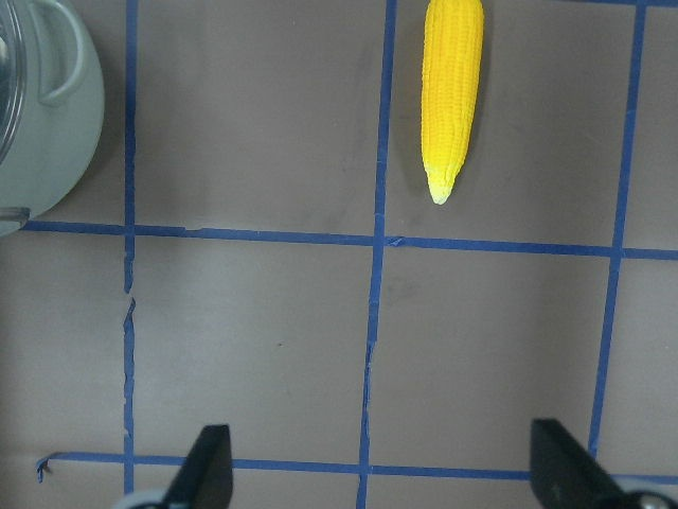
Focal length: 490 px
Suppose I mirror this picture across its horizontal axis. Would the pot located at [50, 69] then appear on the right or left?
Left
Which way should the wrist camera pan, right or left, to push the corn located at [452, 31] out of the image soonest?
Left
